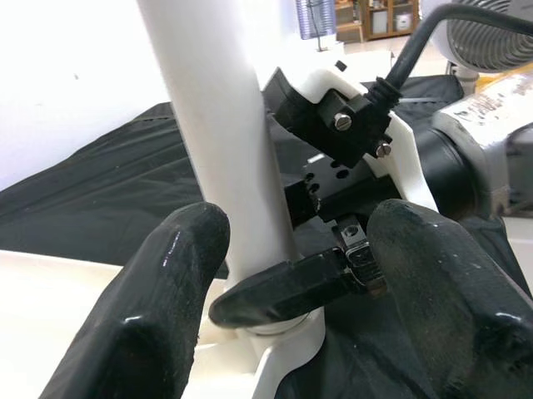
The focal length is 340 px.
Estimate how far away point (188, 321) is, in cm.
7.1
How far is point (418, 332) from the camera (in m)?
0.074
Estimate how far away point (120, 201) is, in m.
0.388
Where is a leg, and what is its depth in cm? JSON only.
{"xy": [221, 125], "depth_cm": 13.3}
